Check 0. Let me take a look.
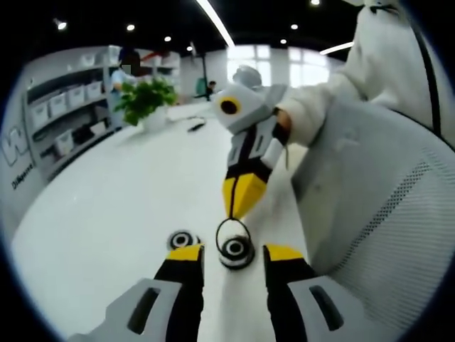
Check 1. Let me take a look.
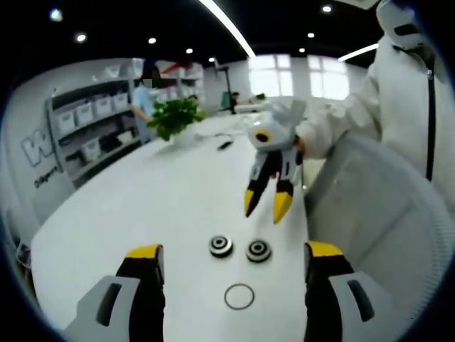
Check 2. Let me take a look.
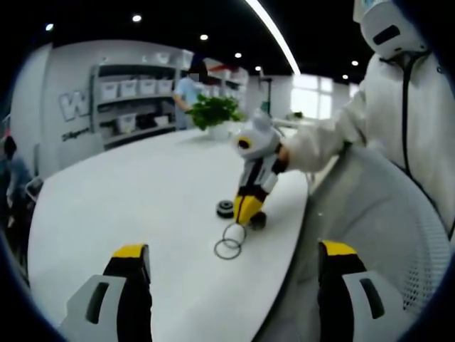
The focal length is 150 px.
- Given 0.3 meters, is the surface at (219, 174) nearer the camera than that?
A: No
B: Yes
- A
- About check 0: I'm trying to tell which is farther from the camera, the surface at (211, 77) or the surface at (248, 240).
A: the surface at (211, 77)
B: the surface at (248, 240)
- A
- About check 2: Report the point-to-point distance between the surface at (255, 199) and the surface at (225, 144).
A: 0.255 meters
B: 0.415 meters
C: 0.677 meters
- C
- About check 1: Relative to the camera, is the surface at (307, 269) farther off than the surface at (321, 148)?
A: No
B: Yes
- A
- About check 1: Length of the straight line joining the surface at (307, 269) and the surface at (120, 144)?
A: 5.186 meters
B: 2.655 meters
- B
